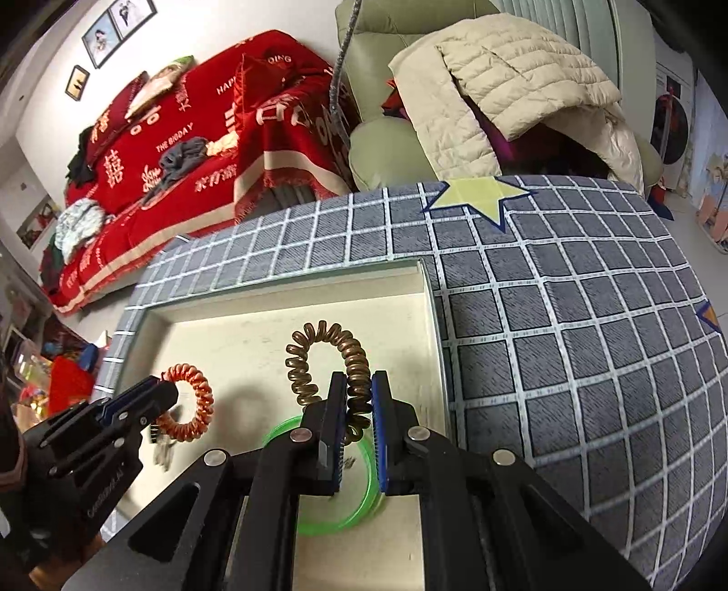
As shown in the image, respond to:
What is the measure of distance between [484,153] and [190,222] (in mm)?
981

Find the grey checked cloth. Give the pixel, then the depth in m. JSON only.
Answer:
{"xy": [568, 318], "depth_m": 0.159}

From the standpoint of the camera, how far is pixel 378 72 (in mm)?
702

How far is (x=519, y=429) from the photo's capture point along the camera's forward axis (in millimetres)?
133

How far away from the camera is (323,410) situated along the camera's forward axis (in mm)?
92

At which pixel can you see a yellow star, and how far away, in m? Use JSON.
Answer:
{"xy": [478, 195], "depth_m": 0.254}

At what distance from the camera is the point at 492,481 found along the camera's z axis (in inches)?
2.14

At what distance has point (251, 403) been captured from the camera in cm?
18.6

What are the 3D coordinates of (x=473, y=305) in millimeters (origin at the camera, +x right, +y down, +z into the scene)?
(84, -4, 189)

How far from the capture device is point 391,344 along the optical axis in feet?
0.617

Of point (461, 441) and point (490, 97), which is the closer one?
point (461, 441)

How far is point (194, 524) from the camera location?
0.038m

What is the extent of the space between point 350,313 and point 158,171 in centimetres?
171.6

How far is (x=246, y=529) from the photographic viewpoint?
3.9 centimetres

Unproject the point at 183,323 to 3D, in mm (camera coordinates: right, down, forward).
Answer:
(-185, 14, 258)

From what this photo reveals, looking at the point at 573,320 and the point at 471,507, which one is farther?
the point at 573,320

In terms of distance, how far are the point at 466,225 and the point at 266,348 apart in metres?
0.204

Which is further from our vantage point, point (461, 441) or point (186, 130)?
point (186, 130)

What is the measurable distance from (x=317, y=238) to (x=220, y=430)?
19.9 centimetres

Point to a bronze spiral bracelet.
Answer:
(314, 346)
